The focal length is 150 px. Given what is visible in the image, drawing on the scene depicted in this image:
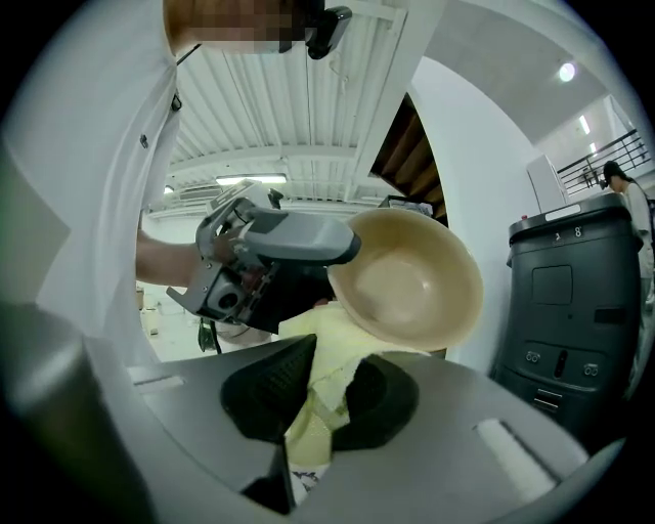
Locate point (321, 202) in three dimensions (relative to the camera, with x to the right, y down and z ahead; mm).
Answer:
(-105, -1302, 3394)

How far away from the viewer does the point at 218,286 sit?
12.7 cm

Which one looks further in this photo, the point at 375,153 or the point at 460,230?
the point at 375,153

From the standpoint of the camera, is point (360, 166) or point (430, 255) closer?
point (430, 255)

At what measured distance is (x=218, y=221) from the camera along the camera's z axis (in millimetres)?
129

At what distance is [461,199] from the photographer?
575 mm

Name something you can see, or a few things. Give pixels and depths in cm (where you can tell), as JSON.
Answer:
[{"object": "yellow cloth", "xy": [325, 359]}, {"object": "bowl", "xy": [409, 279], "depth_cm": 13.2}]

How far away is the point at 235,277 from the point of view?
141 millimetres

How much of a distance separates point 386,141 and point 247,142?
6.363ft

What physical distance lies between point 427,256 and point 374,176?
2.48 m

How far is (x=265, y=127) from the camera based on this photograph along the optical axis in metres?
1.53

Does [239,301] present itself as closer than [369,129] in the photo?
Yes

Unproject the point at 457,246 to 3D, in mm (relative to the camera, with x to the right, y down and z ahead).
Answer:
(118, -12, 114)

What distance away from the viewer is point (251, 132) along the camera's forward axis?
1.59m

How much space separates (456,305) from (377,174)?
2.52 m

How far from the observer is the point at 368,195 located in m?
2.88

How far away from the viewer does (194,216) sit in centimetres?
322.5

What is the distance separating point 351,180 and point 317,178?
0.71 metres
